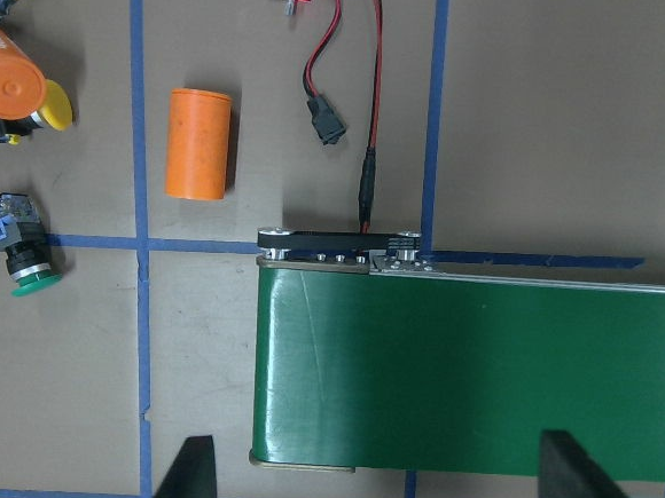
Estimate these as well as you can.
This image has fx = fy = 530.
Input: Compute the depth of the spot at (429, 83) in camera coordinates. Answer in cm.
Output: 43.1 centimetres.
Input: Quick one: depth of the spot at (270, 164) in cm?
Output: 44.2 centimetres.
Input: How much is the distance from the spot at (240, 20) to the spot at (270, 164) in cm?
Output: 11.5 centimetres.
